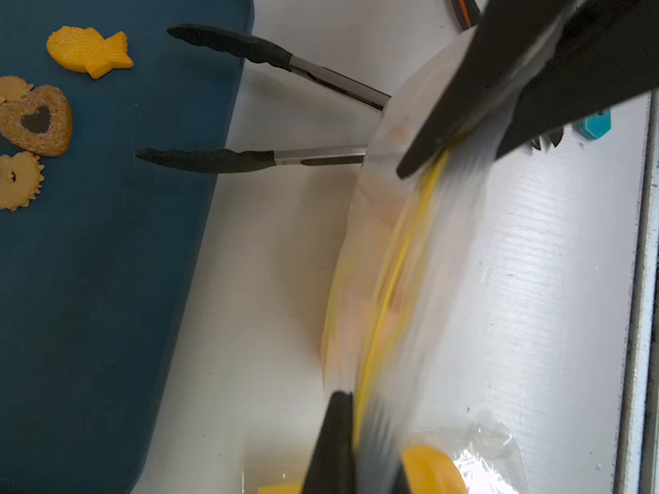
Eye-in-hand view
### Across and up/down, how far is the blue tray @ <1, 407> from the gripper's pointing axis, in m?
0.24 m to the left, then 0.14 m down

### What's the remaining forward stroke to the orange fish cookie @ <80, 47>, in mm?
around 245 mm

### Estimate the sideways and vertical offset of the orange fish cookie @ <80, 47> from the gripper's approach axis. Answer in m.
0.21 m to the left, then 0.05 m up

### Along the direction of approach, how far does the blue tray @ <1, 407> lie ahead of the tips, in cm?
around 10 cm

